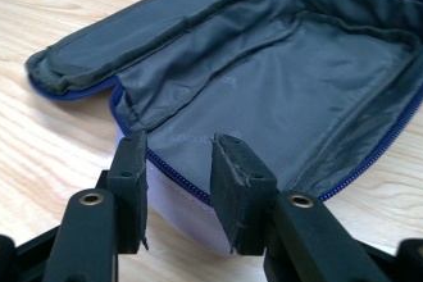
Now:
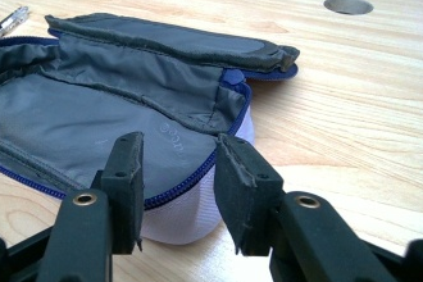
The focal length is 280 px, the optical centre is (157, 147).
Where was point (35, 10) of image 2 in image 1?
out of view
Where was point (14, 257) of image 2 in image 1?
on the gripper
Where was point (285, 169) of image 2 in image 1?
hidden
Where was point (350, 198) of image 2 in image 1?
hidden
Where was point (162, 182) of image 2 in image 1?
hidden
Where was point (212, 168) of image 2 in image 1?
hidden
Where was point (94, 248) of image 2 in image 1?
on the gripper
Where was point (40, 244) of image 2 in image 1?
on the gripper
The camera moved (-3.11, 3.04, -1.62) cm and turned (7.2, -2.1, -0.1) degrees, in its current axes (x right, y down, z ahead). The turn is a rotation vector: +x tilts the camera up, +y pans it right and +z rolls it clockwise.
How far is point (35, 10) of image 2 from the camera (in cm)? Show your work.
In image 1: out of view, so can't triangulate
Depth by eye ~ 36.7 cm
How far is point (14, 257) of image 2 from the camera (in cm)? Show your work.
In image 1: it moves with the camera, so can't triangulate
Depth by eye ~ 6.2 cm
